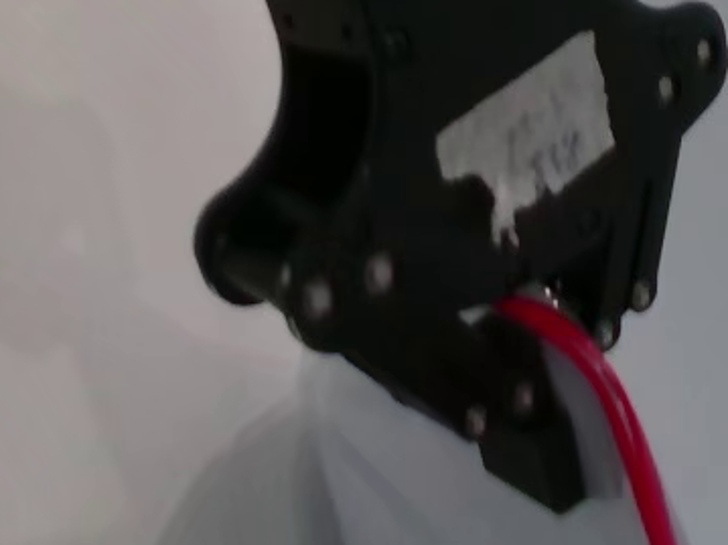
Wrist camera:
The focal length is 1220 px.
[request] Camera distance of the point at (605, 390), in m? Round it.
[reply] 0.18
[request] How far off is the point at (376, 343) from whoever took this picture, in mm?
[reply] 169
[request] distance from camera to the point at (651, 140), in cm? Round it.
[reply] 18
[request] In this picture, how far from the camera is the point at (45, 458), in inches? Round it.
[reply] 13
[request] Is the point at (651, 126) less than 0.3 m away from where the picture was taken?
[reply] Yes.
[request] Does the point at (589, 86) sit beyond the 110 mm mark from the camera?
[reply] Yes.
